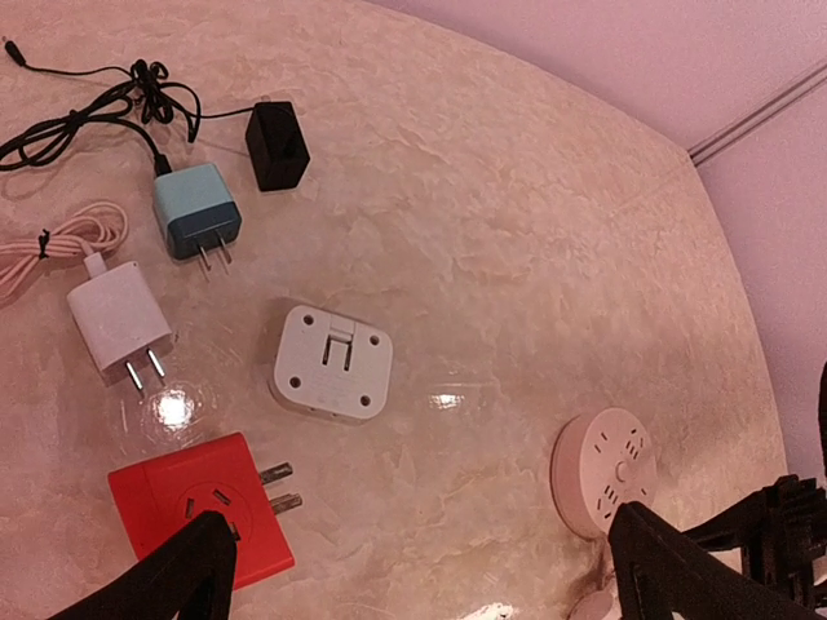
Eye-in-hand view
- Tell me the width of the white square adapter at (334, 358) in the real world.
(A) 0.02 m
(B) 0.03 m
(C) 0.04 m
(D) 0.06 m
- (D) 0.06 m
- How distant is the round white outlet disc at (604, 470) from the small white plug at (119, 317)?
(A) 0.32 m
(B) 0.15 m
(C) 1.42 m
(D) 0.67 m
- (A) 0.32 m
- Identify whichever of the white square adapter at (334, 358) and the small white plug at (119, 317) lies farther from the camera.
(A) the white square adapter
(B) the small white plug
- (A) the white square adapter
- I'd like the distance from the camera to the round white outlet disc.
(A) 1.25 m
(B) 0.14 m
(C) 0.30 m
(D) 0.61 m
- (C) 0.30 m
